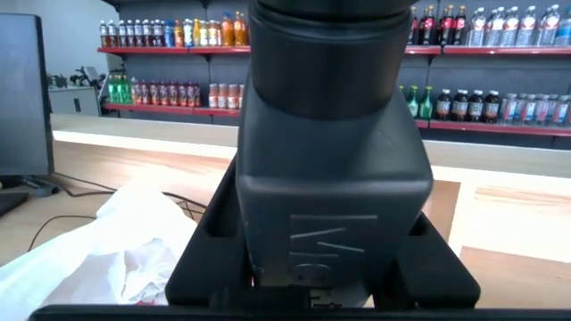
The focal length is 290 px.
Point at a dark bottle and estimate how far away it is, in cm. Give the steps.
Location: (492, 99)
Endpoints: (489, 122), (493, 90)
Size in the image = √((493 - 489)² + (122 - 90)²) = 32 px
Physical size ≈ 17.4 cm
Distance = focal length × physical size / size in the image = 290 × 17.4 / 32 = 157.7 cm
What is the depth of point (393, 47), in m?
0.056
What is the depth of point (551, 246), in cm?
42.6
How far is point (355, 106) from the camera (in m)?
0.061
